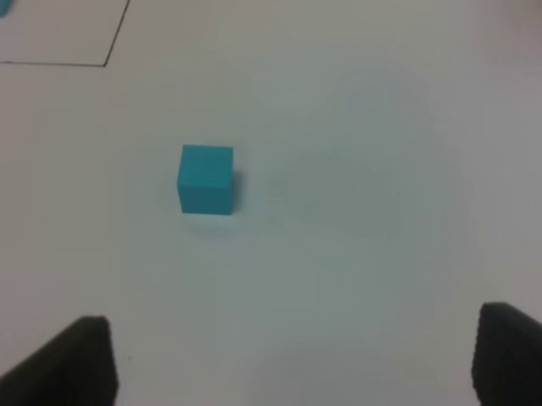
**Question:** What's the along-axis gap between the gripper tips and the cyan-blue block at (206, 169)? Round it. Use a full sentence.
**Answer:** The forward offset of the cyan-blue block at (206, 169) from the gripper's fingertips along the approach axis is 11 inches.

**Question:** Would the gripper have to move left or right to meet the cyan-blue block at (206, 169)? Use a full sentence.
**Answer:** The cyan-blue block at (206, 169) is positioned to the gripper's left.

